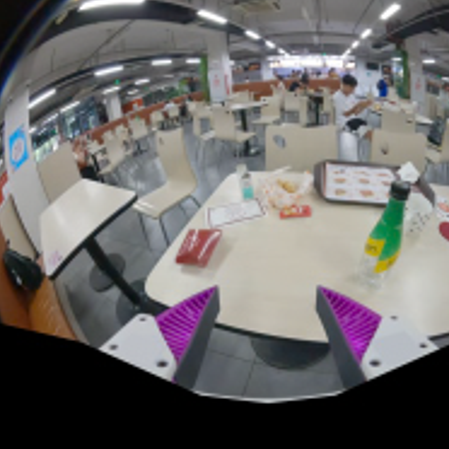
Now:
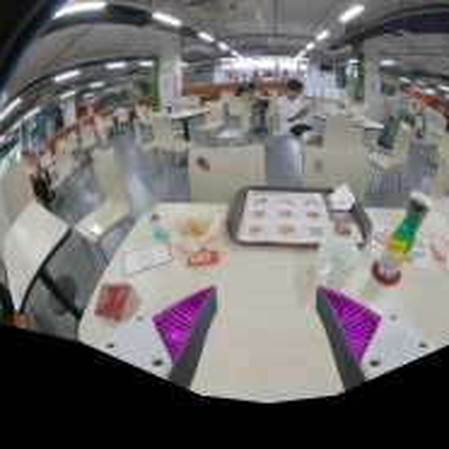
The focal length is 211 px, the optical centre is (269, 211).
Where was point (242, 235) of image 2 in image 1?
[329, 195]
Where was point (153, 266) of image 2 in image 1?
[244, 218]
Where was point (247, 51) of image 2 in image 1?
[293, 49]
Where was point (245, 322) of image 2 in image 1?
[341, 262]
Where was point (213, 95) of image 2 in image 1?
[265, 91]
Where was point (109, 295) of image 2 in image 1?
[199, 239]
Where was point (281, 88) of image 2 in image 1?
[332, 85]
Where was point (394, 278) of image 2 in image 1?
out of view
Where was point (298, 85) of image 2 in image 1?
[352, 80]
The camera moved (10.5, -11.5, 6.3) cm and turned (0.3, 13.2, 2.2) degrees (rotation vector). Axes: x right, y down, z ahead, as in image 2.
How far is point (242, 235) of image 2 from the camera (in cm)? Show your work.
Match in image 1: (329, 195)
Lens distortion: small
Without the rotation = (329, 195) rotated by (-0.3, -13.2, -2.2) degrees = (278, 195)
Parallax in y = 195 - 235 = -40 px
Pixels from centre = 195 - 211 = -16 px
Depth = (focal length * move down - pixels from centre * move ahead) / parallax = (211 * (-11.5) - (-16) * 6.3) / (-40) = (-2426.5 - (-100.8)) / (-40) = -2325.7 / (-40) = 58.1 cm
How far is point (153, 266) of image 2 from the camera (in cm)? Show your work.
Match in image 1: (244, 218)
Lens distortion: too large to triangulate
Depth ≈ 47.3 cm
